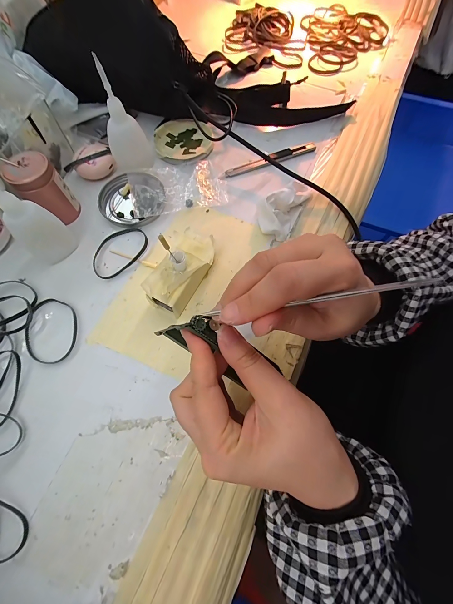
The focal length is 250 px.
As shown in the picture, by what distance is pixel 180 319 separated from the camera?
0.259 metres

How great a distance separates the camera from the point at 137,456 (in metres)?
0.216

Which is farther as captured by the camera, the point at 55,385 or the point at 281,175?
the point at 281,175

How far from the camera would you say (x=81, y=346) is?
0.817 feet

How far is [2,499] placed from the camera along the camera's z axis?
19.9 centimetres

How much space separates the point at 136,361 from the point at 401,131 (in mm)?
752

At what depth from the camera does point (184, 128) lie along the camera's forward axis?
1.187ft

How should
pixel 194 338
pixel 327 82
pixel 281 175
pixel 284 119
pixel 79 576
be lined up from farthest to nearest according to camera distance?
pixel 327 82, pixel 284 119, pixel 281 175, pixel 79 576, pixel 194 338

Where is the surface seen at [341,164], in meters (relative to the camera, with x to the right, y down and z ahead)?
(0.149, -0.178, 0.330)

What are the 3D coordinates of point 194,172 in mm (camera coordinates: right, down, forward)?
(-41, -165, 323)

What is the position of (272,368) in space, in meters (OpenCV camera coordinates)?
(0.029, 0.042, 0.160)

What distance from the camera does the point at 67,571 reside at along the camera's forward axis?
0.188 meters

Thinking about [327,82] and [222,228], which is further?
[327,82]

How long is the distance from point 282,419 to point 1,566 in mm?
237

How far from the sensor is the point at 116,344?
24.8 cm

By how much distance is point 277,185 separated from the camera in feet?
1.051

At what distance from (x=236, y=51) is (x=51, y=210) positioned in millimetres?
429

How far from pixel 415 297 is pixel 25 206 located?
1.109 feet

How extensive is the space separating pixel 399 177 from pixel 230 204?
0.605m

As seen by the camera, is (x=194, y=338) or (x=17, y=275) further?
(x=17, y=275)

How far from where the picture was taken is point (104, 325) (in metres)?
0.256

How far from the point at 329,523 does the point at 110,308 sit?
0.246 meters

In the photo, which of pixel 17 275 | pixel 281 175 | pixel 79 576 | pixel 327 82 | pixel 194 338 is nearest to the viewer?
pixel 194 338
